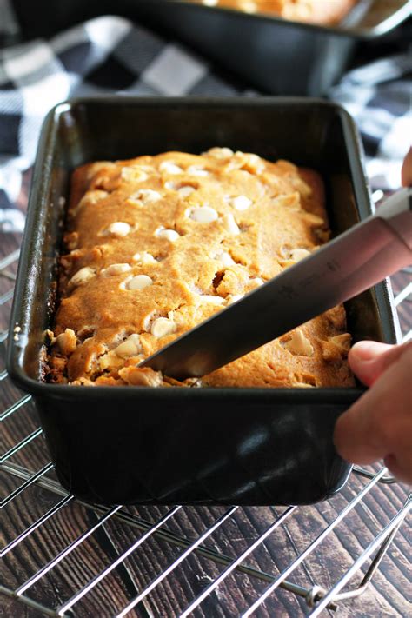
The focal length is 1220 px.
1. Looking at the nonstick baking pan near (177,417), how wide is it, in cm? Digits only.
13.5
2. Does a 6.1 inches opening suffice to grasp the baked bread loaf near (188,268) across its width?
Yes
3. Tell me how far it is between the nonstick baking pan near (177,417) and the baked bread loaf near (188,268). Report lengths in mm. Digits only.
94
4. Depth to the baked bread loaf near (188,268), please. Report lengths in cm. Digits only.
48.3
